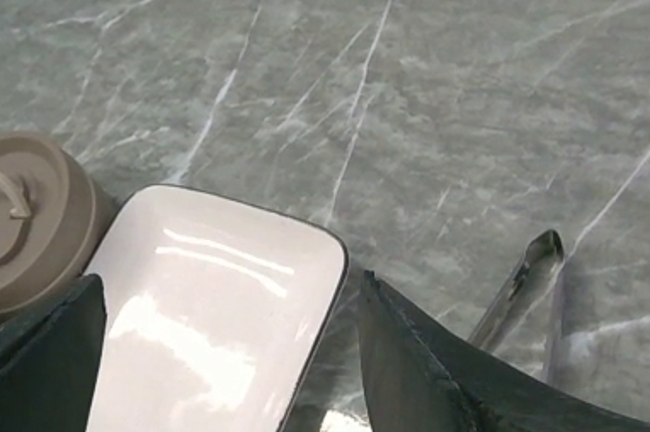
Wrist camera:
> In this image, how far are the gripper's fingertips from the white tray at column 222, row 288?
approximately 242 mm
